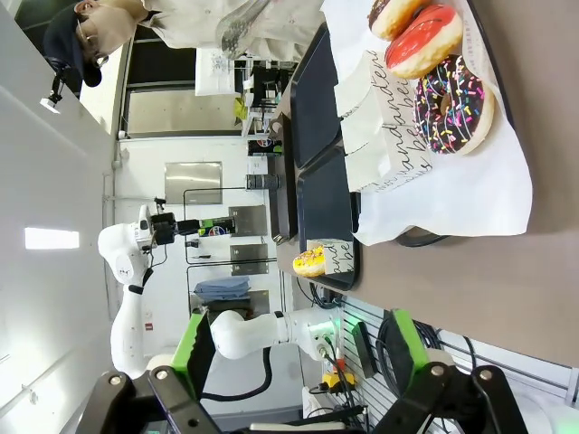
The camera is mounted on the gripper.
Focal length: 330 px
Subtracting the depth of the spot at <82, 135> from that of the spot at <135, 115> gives 2.6 feet.
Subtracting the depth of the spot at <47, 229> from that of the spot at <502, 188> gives -6.5 feet.
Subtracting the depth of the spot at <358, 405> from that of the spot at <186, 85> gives 9.3 feet.
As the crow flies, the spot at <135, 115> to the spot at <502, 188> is 13.7 feet.
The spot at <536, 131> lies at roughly 0.7 feet from the camera.
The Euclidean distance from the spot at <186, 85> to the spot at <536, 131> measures 13.7 feet.
